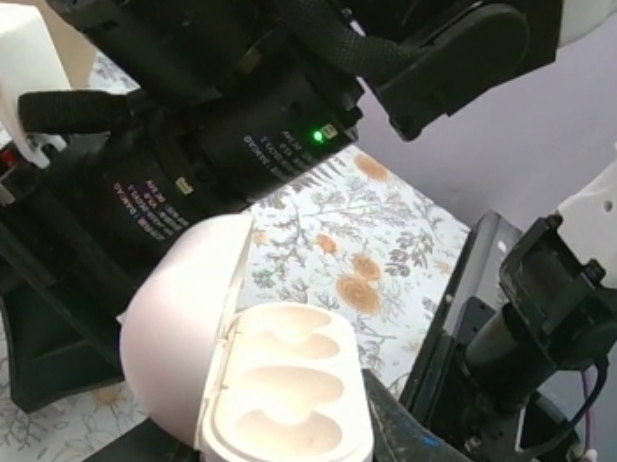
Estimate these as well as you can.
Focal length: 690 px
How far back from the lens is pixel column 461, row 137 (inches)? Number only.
30
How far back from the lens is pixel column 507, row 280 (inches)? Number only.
19
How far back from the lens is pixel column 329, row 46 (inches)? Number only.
9
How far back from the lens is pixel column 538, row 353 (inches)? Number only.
19
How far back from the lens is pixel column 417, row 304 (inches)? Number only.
23
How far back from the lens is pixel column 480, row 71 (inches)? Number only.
9
